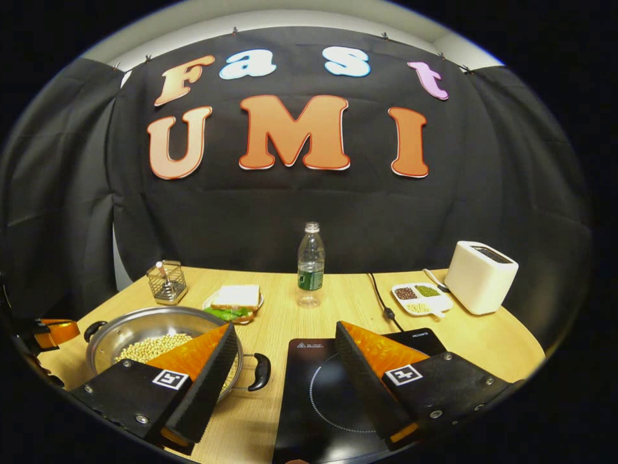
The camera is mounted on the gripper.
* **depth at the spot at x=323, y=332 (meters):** 0.39
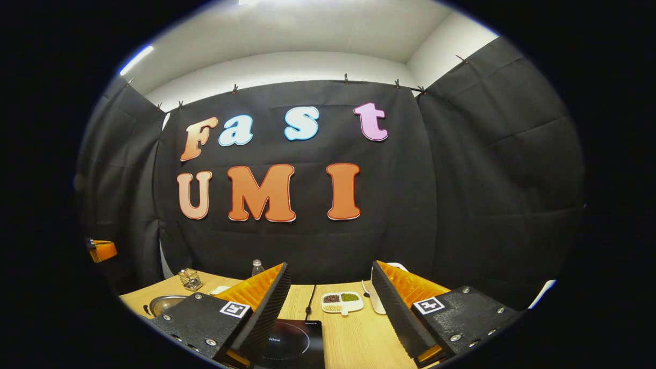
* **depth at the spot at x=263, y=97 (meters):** 0.91
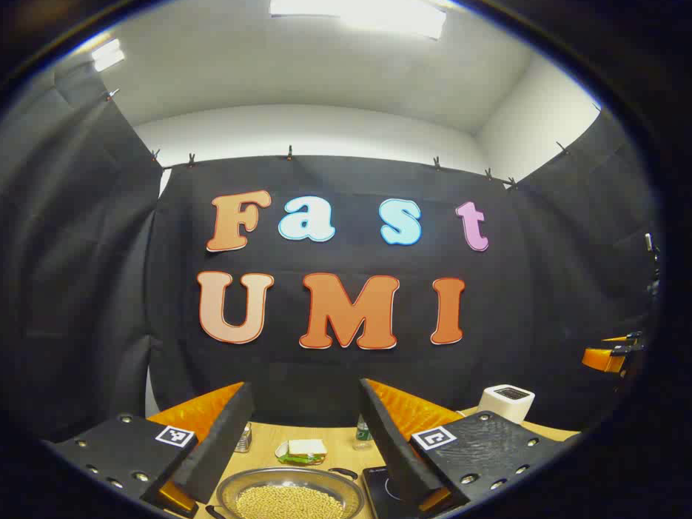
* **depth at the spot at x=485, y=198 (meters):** 0.94
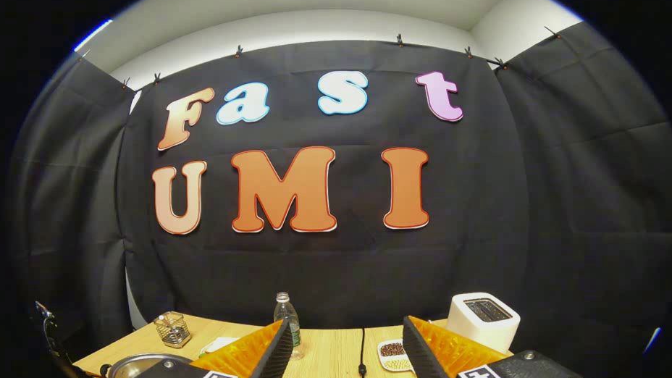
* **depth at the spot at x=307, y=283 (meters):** 0.72
